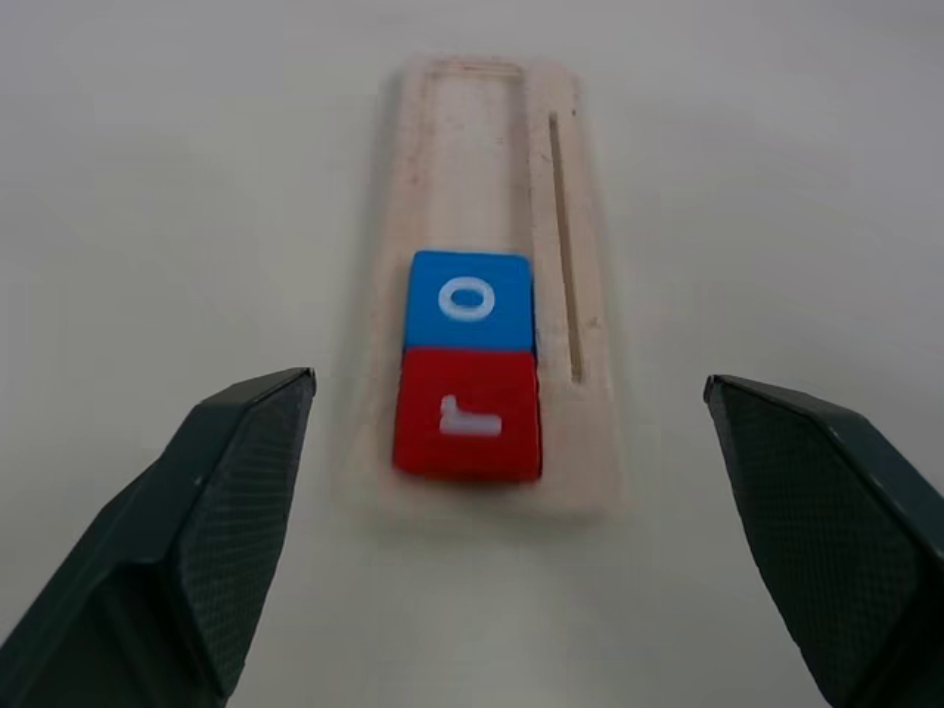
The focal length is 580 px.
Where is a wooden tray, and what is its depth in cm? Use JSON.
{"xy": [490, 177], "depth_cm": 19.4}
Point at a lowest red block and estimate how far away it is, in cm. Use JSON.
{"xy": [466, 404], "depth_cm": 13.2}
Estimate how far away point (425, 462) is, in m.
0.124
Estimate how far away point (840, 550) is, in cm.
6.6
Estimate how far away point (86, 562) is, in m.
0.056
